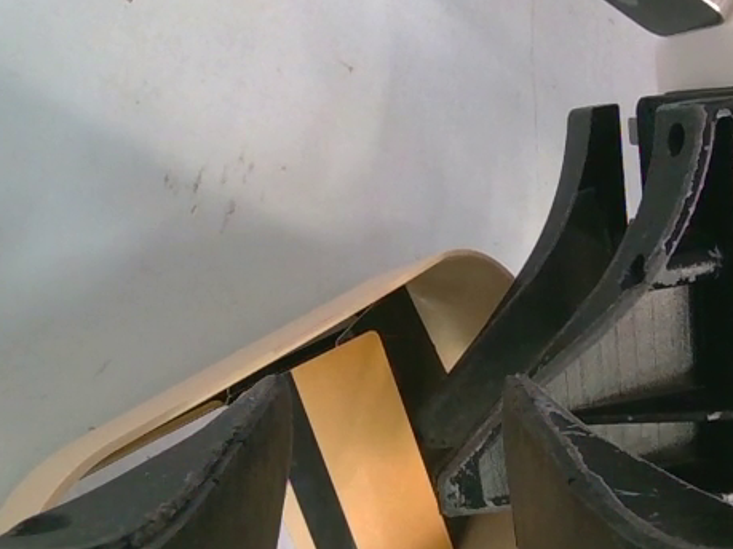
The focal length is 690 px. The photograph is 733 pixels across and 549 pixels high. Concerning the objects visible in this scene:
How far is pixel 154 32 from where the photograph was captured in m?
0.22

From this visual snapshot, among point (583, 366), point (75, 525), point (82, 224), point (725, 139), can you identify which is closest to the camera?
point (75, 525)

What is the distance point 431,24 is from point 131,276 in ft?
0.62

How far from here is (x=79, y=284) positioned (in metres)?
0.19

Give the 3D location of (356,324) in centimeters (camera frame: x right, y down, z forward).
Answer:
(-0.3, 1.6, 21.9)

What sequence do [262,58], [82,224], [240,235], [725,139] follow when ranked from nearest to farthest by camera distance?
[725,139]
[82,224]
[240,235]
[262,58]

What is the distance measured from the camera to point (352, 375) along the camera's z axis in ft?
0.69

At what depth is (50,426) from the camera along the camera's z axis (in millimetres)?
178

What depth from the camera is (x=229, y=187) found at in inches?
8.99

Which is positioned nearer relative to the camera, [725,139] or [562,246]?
[725,139]

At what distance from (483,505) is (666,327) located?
0.07 meters

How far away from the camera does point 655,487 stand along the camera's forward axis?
0.08 m

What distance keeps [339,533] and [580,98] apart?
11.52 inches

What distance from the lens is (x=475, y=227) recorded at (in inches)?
11.99

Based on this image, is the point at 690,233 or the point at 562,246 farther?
the point at 562,246

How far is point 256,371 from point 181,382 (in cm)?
2.8

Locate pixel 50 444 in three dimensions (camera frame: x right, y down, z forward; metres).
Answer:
(-0.081, 0.044, 0.177)

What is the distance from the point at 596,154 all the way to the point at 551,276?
4.0 cm

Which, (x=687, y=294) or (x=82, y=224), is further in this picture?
(x=82, y=224)

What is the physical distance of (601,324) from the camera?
164mm

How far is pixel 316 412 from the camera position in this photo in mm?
198

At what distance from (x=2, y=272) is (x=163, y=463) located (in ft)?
0.36

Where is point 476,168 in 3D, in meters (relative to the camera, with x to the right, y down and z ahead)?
(0.051, -0.048, 0.315)
